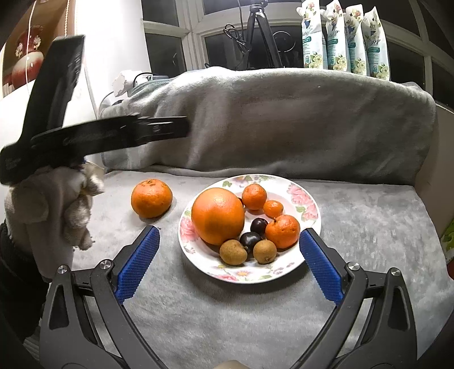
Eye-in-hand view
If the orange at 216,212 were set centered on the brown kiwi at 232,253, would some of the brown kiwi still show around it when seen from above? no
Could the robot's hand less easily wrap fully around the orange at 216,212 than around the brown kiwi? yes
